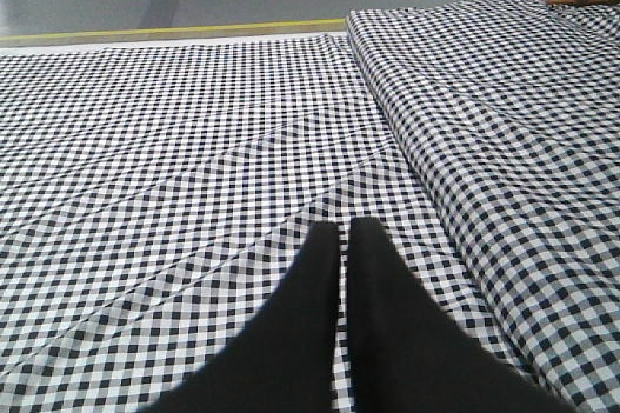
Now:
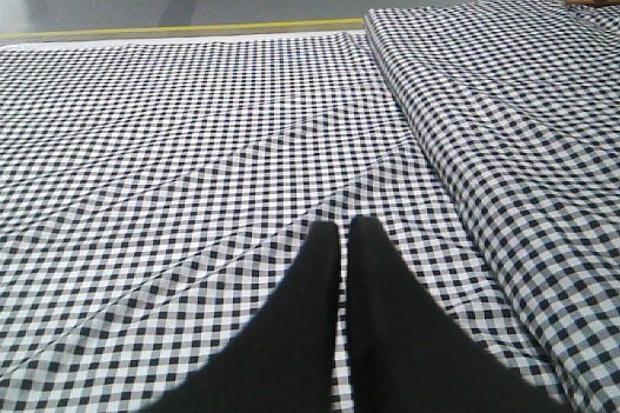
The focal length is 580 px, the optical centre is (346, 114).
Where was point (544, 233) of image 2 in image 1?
[526, 239]
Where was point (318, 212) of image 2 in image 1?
[297, 220]
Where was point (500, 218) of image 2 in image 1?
[482, 224]
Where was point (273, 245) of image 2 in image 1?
[251, 255]
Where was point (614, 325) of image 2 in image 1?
[597, 334]
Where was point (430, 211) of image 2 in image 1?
[411, 216]
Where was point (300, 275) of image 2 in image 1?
on the gripper
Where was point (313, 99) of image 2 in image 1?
[293, 103]
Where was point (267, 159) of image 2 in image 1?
[246, 165]
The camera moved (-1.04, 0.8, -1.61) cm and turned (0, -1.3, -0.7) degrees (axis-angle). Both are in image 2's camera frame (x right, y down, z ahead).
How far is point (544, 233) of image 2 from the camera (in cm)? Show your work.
Same point in image 1: (526, 239)
Lens distortion: small
Corrected for the turn = (526, 239) rotated by (0, 1.3, 0.7) degrees = (539, 242)
Shift in y = 242 - 233 = 9 px, too small to triangulate
Depth by eye ~ 66.6 cm
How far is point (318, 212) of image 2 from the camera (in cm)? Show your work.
Same point in image 1: (297, 220)
Lens distortion: small
Corrected for the turn = (297, 220) rotated by (0, 1.3, 0.7) degrees = (309, 219)
Shift in x = 309 - 318 = -9 px, too small to triangulate
Depth by eye ~ 83.4 cm
